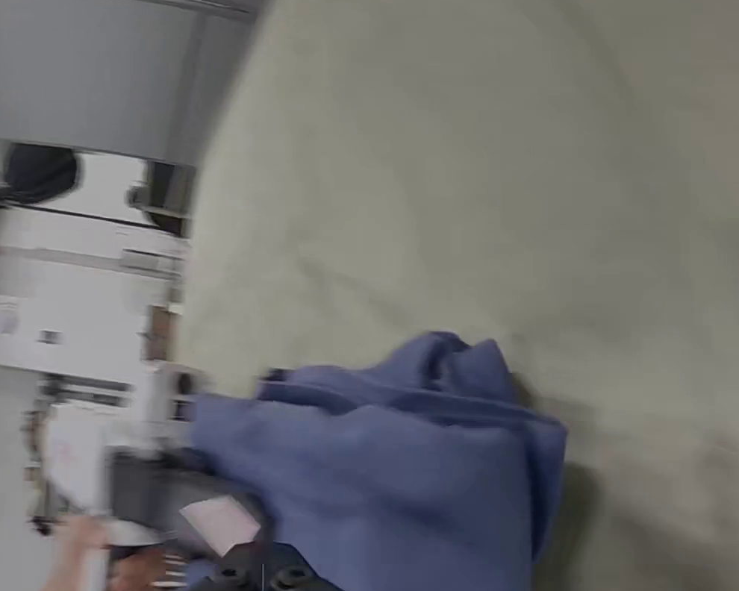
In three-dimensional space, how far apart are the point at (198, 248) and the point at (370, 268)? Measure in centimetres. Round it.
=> approx. 82 cm
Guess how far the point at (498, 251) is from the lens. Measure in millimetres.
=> approx. 177 mm
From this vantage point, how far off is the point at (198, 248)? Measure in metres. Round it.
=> approx. 0.97 m
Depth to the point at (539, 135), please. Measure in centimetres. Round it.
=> approx. 16 cm
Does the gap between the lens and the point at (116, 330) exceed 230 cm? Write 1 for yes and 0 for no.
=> 1
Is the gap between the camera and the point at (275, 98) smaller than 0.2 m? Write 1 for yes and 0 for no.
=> 0
